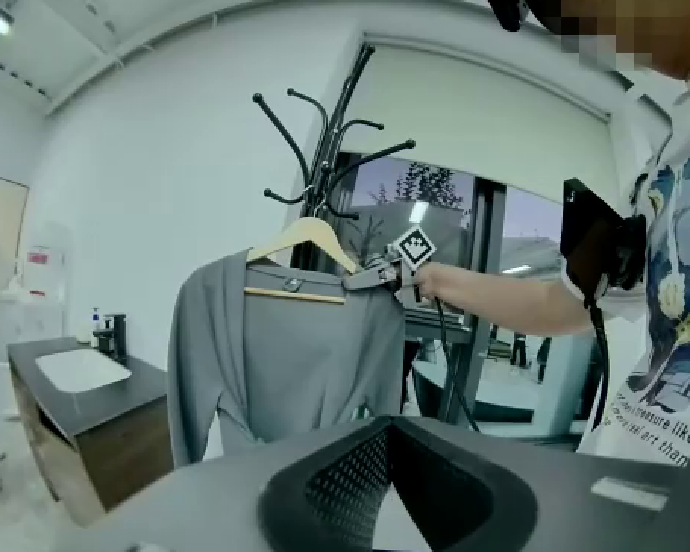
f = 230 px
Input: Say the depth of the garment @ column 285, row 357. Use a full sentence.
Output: From where the picture was taken, the garment @ column 285, row 357 is about 43.1 centimeters away.
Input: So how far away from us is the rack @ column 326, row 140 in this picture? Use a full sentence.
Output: Along the camera's viewing axis, the rack @ column 326, row 140 is 53.1 centimeters out.
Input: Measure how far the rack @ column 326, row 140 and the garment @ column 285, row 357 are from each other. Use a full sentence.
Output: The distance of the rack @ column 326, row 140 from the garment @ column 285, row 357 is about 49.6 centimeters.
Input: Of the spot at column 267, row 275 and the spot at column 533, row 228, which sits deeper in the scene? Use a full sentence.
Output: Between the spot at column 267, row 275 and the spot at column 533, row 228, the object deeper in the scene is the spot at column 533, row 228.
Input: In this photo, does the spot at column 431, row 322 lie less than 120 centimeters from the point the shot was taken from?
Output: yes
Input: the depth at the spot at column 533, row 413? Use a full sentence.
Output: Measured from the camera, the spot at column 533, row 413 is 93.5 centimeters away.
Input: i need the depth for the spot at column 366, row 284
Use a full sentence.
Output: The depth of the spot at column 366, row 284 is 44.8 centimeters.
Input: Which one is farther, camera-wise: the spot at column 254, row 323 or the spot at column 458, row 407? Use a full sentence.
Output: Given the spot at column 254, row 323 and the spot at column 458, row 407, the farther one from the lens is the spot at column 458, row 407.
